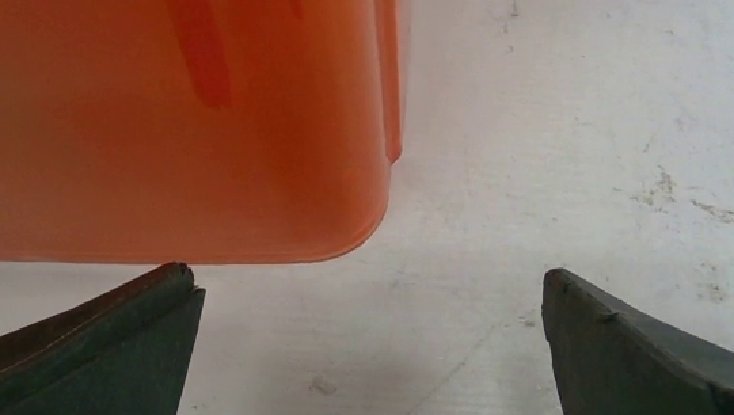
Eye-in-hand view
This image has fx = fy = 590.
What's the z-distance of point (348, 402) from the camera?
The camera is separated from point (348, 402) by 18.9 centimetres.
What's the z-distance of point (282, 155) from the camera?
The camera is separated from point (282, 155) by 15.8 centimetres.
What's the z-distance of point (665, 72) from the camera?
The camera is separated from point (665, 72) by 23.9 centimetres.
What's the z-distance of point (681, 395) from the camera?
The camera is separated from point (681, 395) by 7.5 centimetres.
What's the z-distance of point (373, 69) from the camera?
The camera is separated from point (373, 69) by 15.1 centimetres.
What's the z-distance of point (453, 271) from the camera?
The camera is separated from point (453, 271) by 20.7 centimetres.
